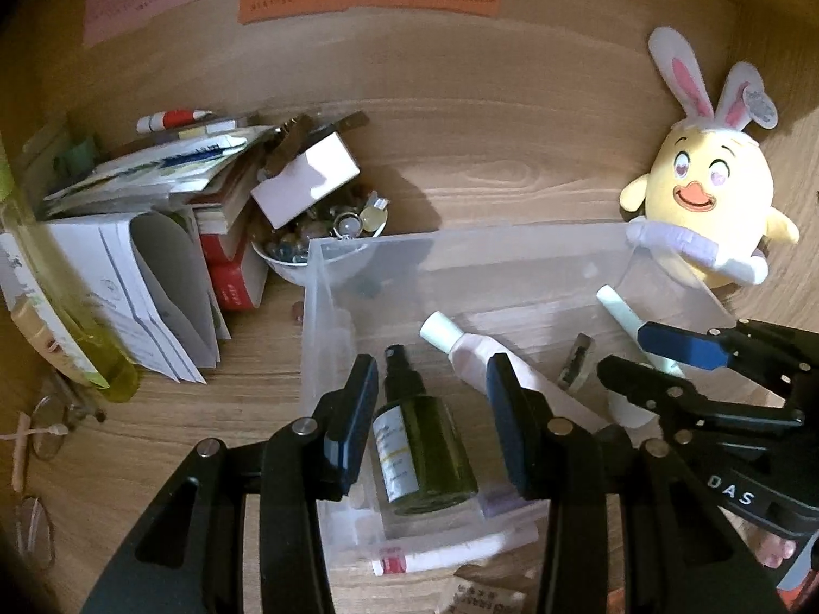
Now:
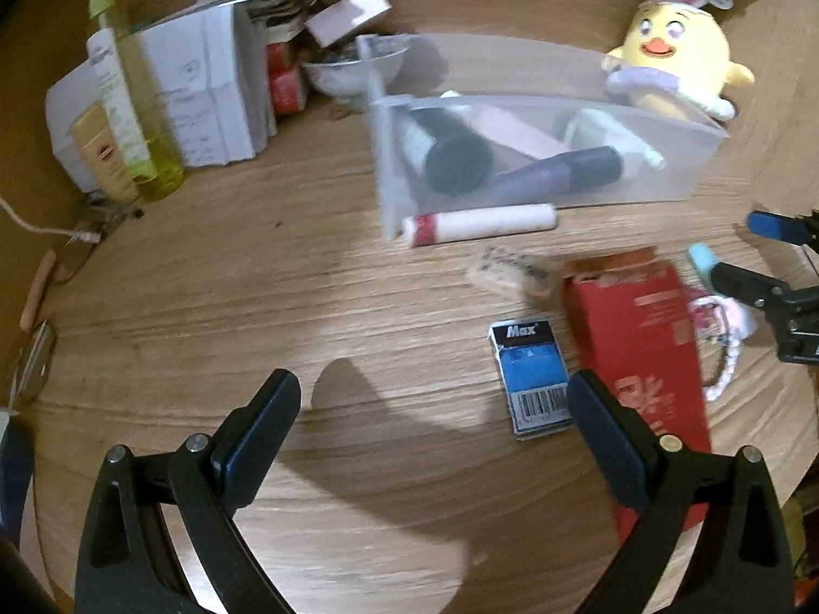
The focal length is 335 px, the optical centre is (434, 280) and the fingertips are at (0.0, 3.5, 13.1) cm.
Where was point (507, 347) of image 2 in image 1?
out of view
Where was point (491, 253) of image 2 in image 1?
[460, 594]
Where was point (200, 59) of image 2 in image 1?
[116, 283]
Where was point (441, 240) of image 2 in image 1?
[412, 571]
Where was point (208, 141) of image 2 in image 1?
[154, 357]
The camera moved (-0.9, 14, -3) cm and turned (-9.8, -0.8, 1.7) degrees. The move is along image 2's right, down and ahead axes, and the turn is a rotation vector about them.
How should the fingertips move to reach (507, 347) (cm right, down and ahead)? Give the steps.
Match in image 1: out of view, so can't triangulate
Depth ≈ 13.0 cm
Right of the camera = (x - centre x) × depth / focal length = (507 - 434) × 13.0 / 335 = 2.8 cm
Down from the camera = (y - centre y) × depth / focal length = (347 - 280) × 13.0 / 335 = 2.6 cm
Offset = (right, down, depth) - fingertips = (2.8, 2.6, 13.0) - (0.0, 3.5, 13.1) = (2.8, -0.9, -0.1) cm
Between the fingers? maybe
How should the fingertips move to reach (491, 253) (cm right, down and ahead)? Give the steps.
Match in image 1: (460, 594)
Lens distortion: too large to triangulate
Depth ≈ 15.8 cm
Right of the camera = (x - centre x) × depth / focal length = (491 - 434) × 15.8 / 335 = 2.7 cm
Down from the camera = (y - centre y) × depth / focal length = (253 - 280) × 15.8 / 335 = -1.3 cm
Offset = (right, down, depth) - fingertips = (2.7, -1.3, 15.8) - (0.0, 3.5, 13.1) = (2.7, -4.8, 2.7) cm
Between the fingers? no
